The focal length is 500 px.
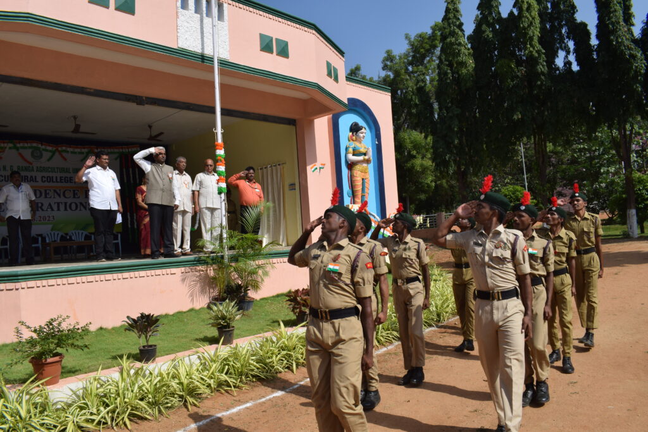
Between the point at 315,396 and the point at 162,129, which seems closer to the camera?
the point at 315,396

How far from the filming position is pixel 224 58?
878 centimetres

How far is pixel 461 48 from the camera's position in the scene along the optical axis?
63.5 feet

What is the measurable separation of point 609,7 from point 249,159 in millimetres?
13425

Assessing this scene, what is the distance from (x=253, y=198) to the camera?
410 inches

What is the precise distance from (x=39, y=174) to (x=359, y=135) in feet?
26.3

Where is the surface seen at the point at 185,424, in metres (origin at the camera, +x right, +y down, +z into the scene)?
(-1.24, 1.87, 4.48)

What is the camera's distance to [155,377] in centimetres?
485

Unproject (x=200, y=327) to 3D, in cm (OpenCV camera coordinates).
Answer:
(-183, 166, 744)

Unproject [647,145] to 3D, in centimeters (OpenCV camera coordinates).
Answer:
(1662, -365, 2570)

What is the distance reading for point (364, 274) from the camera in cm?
362

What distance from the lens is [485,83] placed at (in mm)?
19641

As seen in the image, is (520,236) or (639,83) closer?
(520,236)

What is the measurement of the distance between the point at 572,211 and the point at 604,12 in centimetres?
1353

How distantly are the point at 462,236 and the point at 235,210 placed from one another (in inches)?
385

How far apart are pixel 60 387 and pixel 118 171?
31.7 ft

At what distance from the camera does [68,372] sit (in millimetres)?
5371

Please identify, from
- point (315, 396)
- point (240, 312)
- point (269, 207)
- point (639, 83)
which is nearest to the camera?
point (315, 396)

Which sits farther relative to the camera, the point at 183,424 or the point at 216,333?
the point at 216,333

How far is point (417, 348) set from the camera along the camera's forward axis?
17.9 feet

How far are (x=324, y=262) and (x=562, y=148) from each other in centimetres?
3051

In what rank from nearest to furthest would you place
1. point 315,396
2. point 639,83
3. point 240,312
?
point 315,396 < point 240,312 < point 639,83

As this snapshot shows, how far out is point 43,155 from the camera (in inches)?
484
